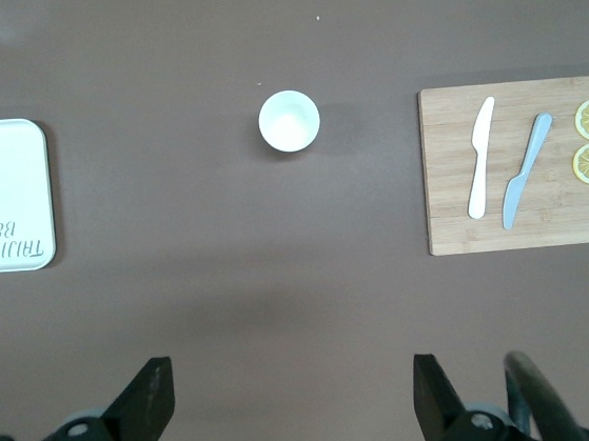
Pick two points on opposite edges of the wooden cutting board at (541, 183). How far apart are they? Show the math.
True size ≈ 23.6 cm
Edge pixels: (533, 81), (546, 245)
Size in pixels = sqrt((546 - 533)^2 + (245 - 81)^2) = 165 px
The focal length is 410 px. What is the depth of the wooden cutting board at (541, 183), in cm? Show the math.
Distance from the camera = focal length * true size / size in pixels = 410 * 23.6 / 165 = 58.6 cm
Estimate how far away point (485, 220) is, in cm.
58.5
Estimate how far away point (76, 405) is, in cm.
61.1
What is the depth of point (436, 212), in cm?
58.6
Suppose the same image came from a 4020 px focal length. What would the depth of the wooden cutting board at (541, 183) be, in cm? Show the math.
Distance from the camera = focal length * true size / size in pixels = 4020 * 23.6 / 165 = 575.0 cm
